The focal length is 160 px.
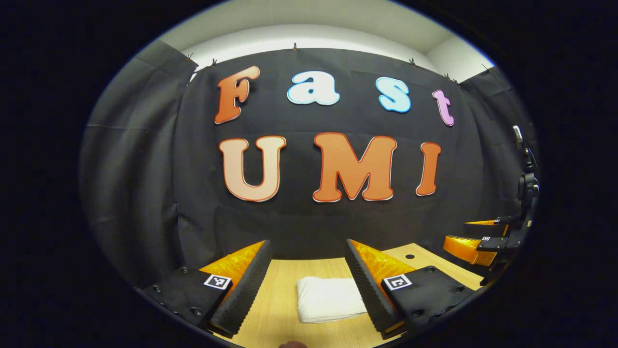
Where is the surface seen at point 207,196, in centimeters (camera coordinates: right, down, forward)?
(-45.2, 10.4, 57.9)

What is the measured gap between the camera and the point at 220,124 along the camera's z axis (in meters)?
0.53

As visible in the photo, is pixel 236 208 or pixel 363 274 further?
pixel 236 208

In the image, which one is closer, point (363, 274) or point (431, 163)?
point (363, 274)

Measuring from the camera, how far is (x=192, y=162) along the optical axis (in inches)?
22.23

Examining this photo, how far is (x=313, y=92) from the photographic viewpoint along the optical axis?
20.39 inches

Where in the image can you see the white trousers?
(328, 298)

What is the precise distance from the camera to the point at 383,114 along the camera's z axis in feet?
1.73

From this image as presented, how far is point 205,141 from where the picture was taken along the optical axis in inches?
21.96

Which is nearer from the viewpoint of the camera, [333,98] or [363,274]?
[363,274]

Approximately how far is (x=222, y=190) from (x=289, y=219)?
31.2cm

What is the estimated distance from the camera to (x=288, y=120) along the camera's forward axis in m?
0.53

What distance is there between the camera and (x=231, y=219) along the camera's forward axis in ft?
1.93

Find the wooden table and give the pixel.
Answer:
[277,299]

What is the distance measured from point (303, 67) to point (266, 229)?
0.81 metres

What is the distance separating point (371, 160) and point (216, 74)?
88.8cm

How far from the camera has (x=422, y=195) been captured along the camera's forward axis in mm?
531

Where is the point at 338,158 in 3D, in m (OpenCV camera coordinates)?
(0.104, -0.070, 0.532)

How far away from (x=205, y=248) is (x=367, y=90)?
44.13 inches
